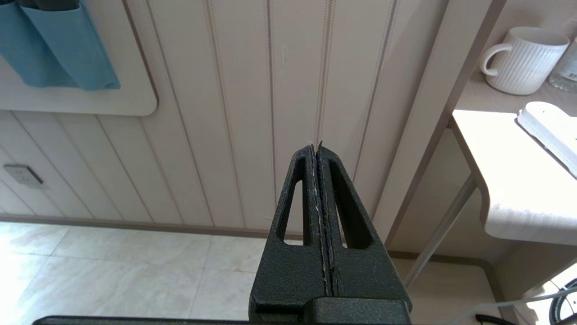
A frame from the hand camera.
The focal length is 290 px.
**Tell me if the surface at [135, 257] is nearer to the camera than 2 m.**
yes

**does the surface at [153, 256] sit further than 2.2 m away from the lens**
no

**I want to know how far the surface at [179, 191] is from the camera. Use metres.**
0.945

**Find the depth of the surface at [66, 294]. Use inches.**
38.1

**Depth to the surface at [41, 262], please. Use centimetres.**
105.5

